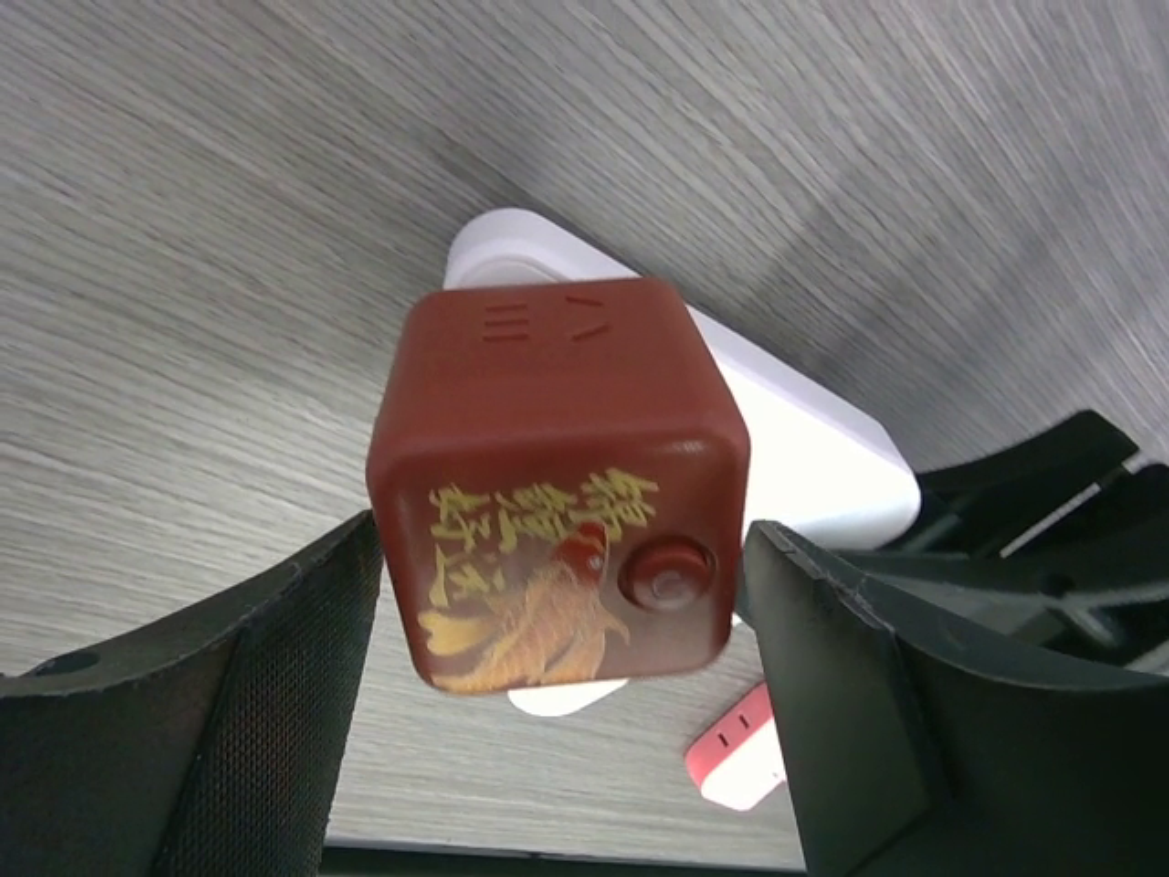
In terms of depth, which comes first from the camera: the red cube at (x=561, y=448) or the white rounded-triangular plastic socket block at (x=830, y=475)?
The red cube
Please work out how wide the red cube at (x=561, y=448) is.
6cm
